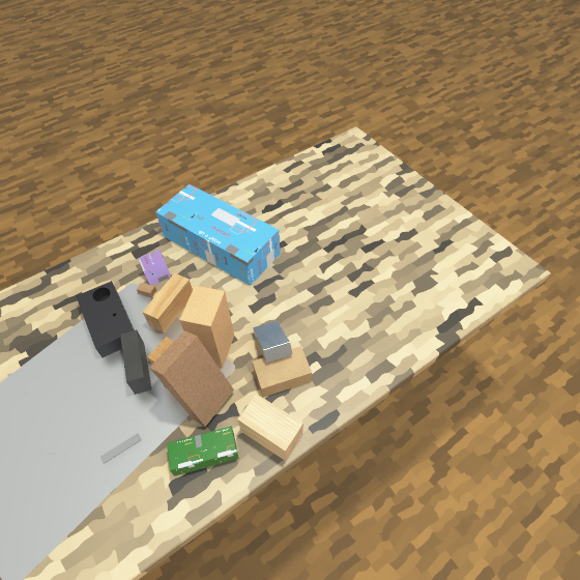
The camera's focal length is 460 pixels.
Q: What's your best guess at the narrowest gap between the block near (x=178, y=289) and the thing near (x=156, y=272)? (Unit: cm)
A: about 3.9 centimetres
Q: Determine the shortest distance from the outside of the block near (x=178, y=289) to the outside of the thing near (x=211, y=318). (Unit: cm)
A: about 7.7 centimetres
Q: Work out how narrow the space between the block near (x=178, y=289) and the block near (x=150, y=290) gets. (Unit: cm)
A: about 3.8 centimetres
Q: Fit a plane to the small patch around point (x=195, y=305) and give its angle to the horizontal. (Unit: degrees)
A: about 0 deg
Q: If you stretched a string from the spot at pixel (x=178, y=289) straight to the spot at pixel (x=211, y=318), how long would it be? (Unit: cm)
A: about 19.3 centimetres
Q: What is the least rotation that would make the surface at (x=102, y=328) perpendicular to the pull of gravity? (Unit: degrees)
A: about 0 deg
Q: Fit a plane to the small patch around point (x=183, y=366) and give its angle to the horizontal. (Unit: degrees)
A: about 68 deg
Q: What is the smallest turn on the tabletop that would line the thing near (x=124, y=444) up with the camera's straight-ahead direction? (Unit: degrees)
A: about 55 deg
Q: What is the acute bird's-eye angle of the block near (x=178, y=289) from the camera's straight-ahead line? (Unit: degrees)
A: about 28 deg
